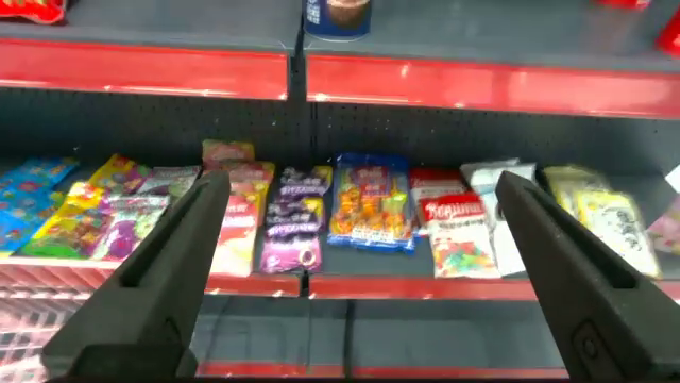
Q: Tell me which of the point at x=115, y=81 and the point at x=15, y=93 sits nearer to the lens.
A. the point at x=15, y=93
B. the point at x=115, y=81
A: B
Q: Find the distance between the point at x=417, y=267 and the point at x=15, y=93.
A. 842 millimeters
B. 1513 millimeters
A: A
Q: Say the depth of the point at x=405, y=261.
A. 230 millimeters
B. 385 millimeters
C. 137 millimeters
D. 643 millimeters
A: D
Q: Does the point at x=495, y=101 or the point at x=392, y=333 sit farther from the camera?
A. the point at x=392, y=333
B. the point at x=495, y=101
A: A
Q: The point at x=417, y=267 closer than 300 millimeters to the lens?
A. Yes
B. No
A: B
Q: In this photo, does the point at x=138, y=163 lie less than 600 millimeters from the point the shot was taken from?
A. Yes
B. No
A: B
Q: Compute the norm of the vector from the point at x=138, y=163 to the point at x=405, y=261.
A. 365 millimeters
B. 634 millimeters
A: B
